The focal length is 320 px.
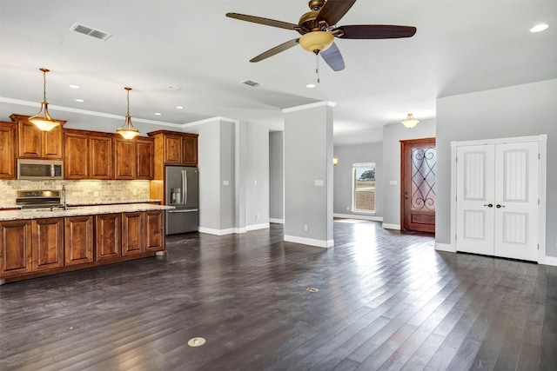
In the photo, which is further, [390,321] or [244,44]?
[244,44]

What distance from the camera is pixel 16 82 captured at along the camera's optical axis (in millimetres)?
4855

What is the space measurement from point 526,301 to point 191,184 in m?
6.81

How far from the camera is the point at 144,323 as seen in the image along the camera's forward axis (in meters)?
2.86

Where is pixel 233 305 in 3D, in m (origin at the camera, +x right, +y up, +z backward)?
(-0.46, -1.24, -3.28)

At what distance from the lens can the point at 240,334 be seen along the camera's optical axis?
2650 millimetres

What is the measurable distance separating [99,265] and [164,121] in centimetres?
439

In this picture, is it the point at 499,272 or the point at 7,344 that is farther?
the point at 499,272

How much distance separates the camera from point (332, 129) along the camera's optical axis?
20.5 feet

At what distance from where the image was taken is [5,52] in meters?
3.72

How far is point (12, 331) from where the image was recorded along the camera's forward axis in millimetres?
2699

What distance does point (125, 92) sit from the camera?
5.44m

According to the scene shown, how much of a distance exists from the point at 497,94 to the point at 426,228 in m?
3.98

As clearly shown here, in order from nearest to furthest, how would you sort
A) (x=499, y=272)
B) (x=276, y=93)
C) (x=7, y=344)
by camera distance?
(x=7, y=344) < (x=499, y=272) < (x=276, y=93)

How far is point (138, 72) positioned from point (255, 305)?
351 centimetres

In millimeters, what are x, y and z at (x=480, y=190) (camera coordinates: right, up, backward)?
(3480, -90, -5445)

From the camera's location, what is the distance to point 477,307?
3227mm

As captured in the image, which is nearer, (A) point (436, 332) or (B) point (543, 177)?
(A) point (436, 332)

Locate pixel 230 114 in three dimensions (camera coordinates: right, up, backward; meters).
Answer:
(-1.12, 1.65, -7.32)

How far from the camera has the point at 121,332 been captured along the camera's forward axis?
269 cm

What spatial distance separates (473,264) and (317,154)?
3212 mm

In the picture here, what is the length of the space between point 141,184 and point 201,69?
4554mm

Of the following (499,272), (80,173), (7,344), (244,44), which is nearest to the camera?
(7,344)
